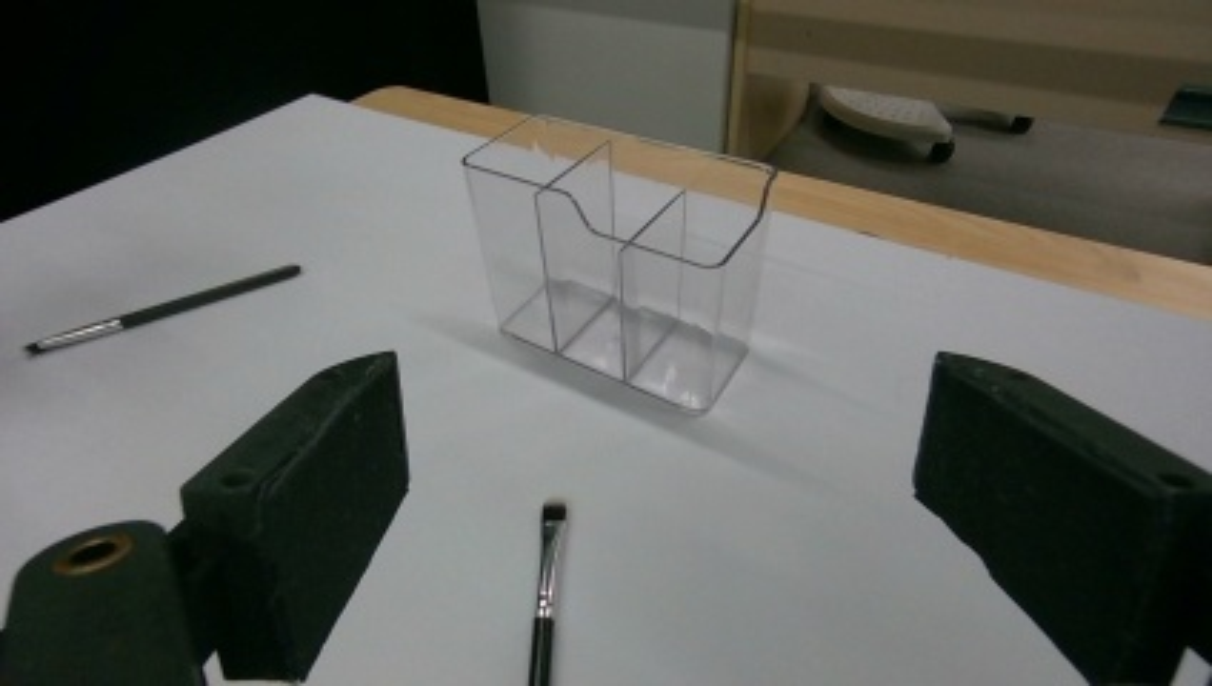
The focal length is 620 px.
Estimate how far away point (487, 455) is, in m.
0.278
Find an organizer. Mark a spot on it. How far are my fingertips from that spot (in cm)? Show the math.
Where the fingertips would meet: at (653, 390), depth ≈ 11.2 cm
Organizer: at (621, 218), depth ≈ 30.8 cm
Ahead = object depth − fingertip depth = 30.8 − 11.2 = 19.6 cm
Right of the fingertips ≈ 0.0 cm
Down from the fingertips ≈ -7.1 cm
Total distance = √(ahead² + right² + down²) = √(19.6² + 0.0² + (-7.1)²) = 20.8 cm
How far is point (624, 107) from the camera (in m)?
1.605
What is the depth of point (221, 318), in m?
0.361
